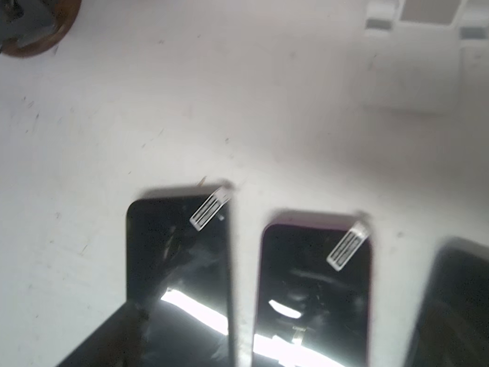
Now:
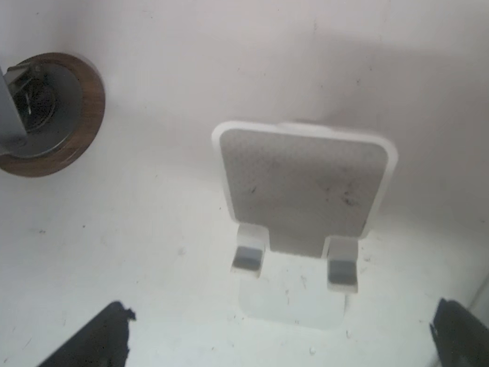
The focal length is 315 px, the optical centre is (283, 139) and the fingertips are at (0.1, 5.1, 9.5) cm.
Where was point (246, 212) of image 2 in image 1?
out of view
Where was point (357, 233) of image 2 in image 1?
out of view
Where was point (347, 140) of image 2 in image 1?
out of view
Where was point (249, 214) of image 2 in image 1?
out of view
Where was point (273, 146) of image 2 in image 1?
out of view
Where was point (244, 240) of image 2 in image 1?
[375, 10]
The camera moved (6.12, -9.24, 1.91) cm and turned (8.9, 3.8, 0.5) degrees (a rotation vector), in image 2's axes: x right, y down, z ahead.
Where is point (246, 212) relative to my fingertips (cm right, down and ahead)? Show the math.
In image 1: out of view, so can't triangulate
Estimated depth ≈ 14.9 cm
Right of the camera ≈ -1.8 cm
Down from the camera ≈ 3.2 cm
Offset = (right, down, depth) - fingertips = (-1.8, 3.2, 14.9) - (0.1, 5.1, 9.5) = (-1.9, -1.9, 5.4) cm
Between the fingers? no
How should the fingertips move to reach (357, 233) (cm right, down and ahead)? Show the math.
In image 1: out of view, so can't triangulate
Estimated depth ≈ 14.8 cm
Right of the camera ≈ 3.5 cm
Down from the camera ≈ 4.2 cm
Offset = (right, down, depth) - fingertips = (3.5, 4.2, 14.8) - (0.1, 5.1, 9.5) = (3.4, -0.9, 5.3) cm
Between the fingers? no
